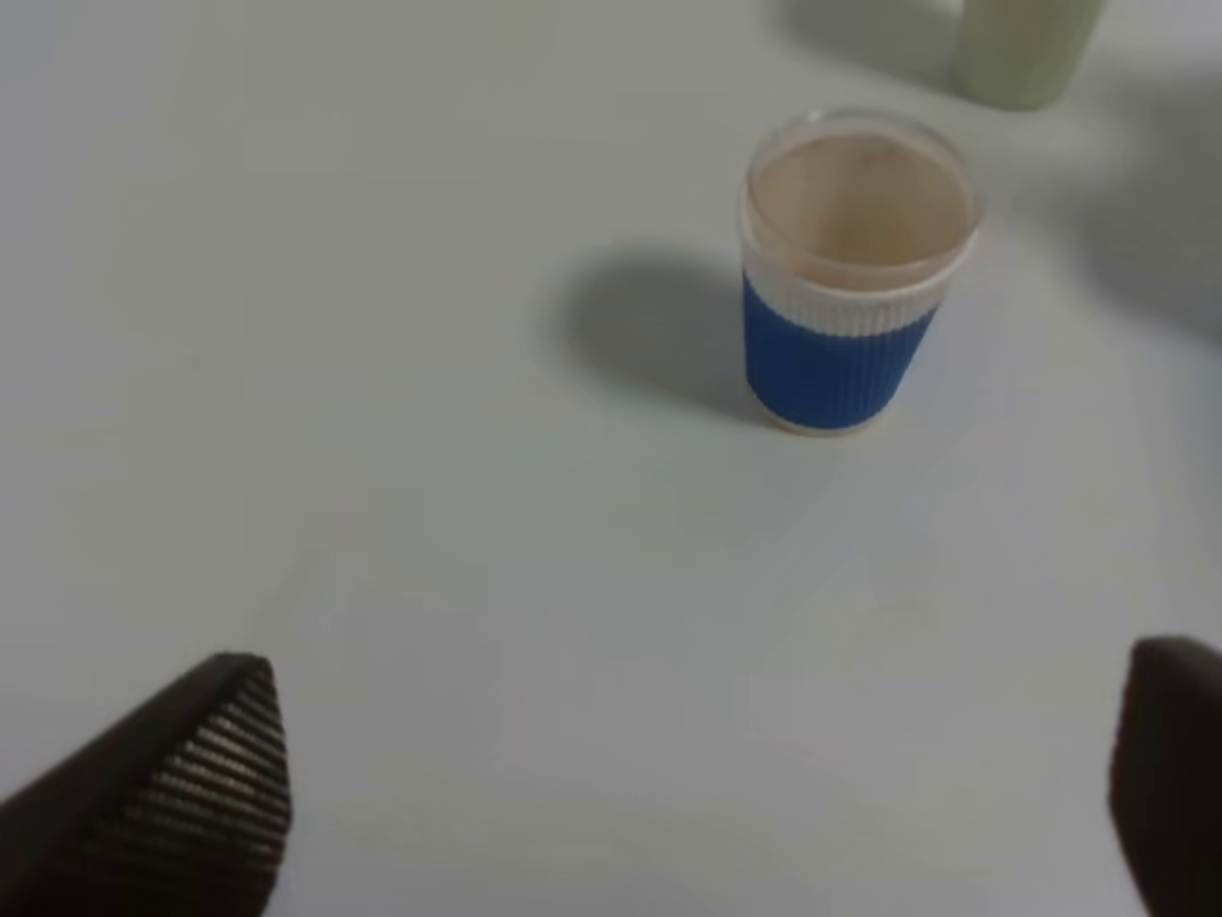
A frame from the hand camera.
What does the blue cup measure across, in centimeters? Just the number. 4.0
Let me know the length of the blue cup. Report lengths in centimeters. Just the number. 7.0
